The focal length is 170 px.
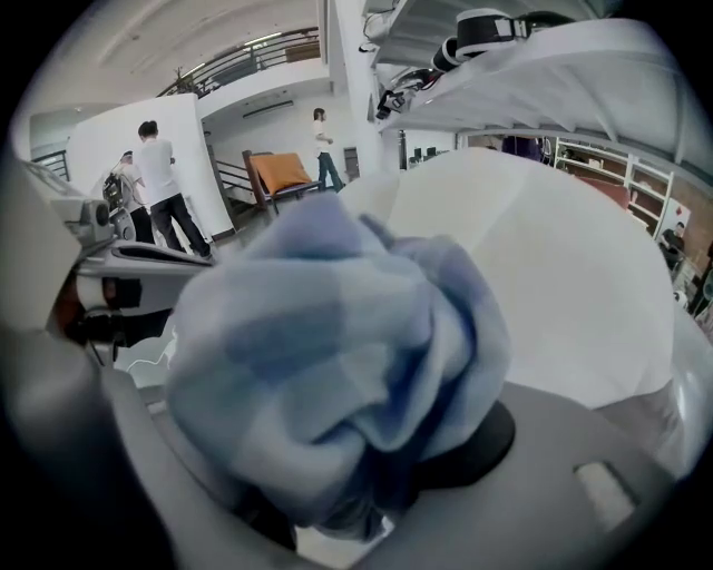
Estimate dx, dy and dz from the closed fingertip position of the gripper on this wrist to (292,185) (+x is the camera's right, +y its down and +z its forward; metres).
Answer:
(-0.564, -0.867, 1.153)

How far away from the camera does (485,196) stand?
0.571 ft

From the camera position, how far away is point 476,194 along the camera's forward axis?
18.5 cm

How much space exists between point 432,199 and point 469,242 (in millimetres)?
103

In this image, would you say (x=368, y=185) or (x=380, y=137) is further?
(x=380, y=137)

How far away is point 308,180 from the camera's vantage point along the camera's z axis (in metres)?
1.380

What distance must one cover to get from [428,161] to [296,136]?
424.3 cm

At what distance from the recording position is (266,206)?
3074 mm

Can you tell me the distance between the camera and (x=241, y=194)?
295.2 centimetres

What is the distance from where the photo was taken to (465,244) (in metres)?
0.189

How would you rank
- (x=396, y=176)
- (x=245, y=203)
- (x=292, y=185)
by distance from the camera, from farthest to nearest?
(x=245, y=203)
(x=292, y=185)
(x=396, y=176)

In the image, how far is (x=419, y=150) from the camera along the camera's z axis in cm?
387.7

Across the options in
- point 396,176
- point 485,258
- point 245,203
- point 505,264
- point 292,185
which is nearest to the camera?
point 505,264

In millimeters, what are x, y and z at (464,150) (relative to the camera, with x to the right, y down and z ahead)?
(176, -221, 215)

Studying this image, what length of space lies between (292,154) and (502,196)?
1795 mm

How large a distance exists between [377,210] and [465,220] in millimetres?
196

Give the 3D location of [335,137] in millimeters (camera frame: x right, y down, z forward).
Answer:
(-545, -3269, 3119)

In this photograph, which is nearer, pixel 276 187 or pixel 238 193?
pixel 276 187

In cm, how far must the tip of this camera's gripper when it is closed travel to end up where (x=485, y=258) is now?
17.9

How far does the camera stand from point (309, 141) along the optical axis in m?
3.040

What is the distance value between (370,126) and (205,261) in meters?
1.899

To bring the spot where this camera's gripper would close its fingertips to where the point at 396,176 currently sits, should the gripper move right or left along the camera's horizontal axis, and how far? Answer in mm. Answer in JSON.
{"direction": "right", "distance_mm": 86}

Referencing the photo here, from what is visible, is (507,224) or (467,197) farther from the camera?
(467,197)

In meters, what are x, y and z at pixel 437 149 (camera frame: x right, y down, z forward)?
(2.211, -3.764, 3.837)

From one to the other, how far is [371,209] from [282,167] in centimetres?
135.9

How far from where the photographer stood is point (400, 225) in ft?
0.973
